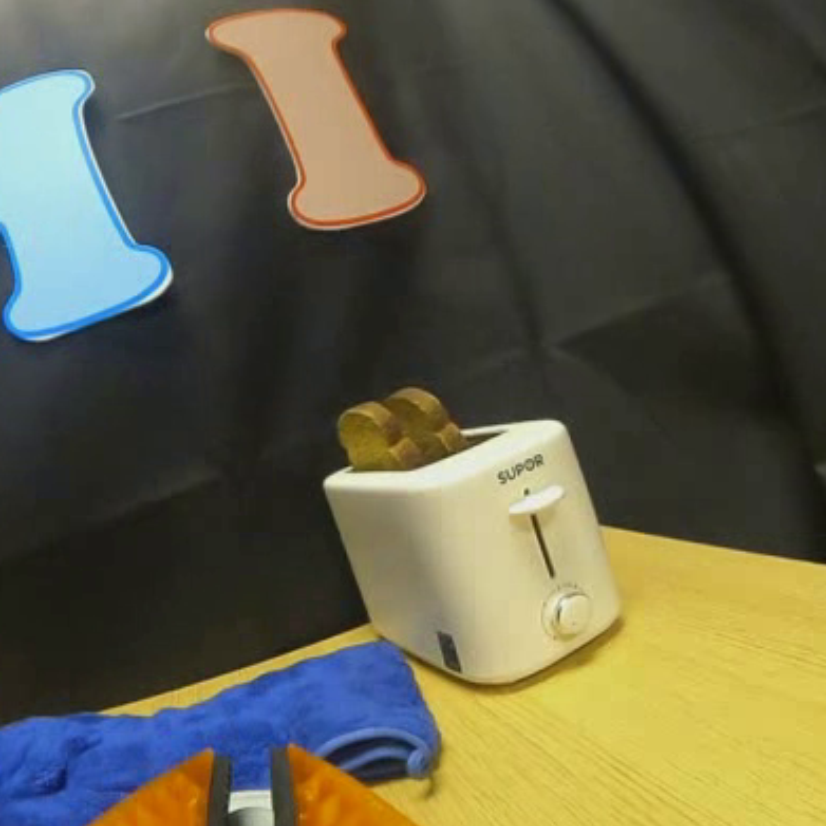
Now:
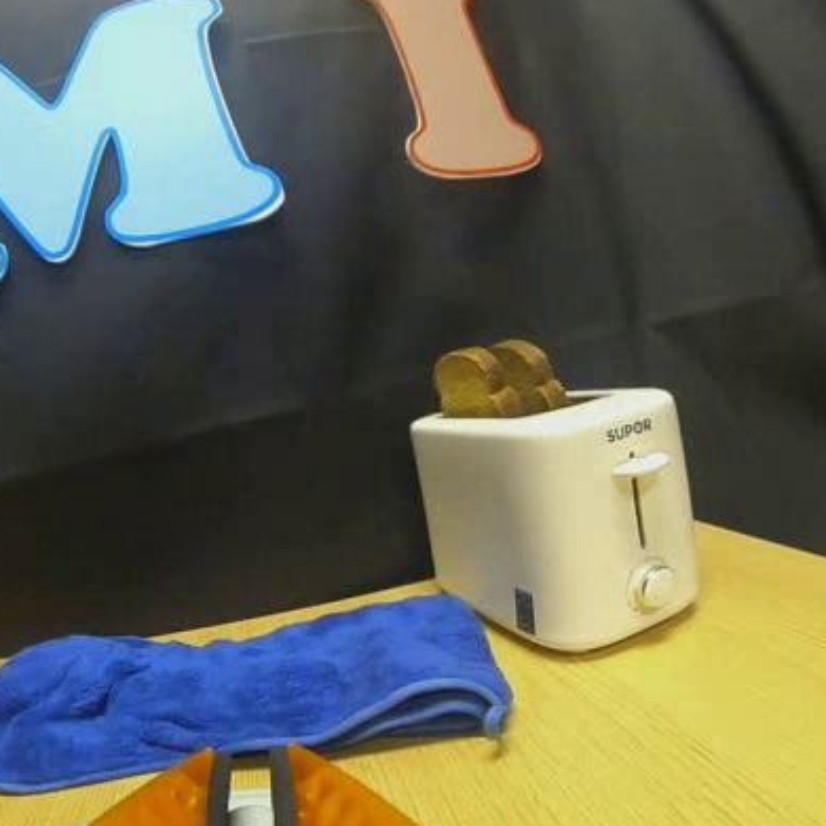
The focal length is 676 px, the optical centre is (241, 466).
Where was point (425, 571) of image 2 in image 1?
[357, 618]
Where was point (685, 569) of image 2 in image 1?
[601, 590]
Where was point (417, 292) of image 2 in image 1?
[316, 346]
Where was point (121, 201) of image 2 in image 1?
[18, 297]
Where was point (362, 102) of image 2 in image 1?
[240, 163]
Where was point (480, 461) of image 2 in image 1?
[385, 514]
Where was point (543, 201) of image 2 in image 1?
[432, 235]
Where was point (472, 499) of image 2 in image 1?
[384, 550]
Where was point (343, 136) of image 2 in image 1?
[224, 201]
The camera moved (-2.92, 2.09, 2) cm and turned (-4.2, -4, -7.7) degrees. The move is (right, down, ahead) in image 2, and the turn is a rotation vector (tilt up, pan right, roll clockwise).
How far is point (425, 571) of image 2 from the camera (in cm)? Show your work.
Match in image 1: (357, 618)
Lens distortion: too large to triangulate
Depth by eye: about 56.9 cm
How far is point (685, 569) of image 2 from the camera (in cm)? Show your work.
Match in image 1: (601, 590)
Lens distortion: too large to triangulate
Depth by eye: about 33.0 cm
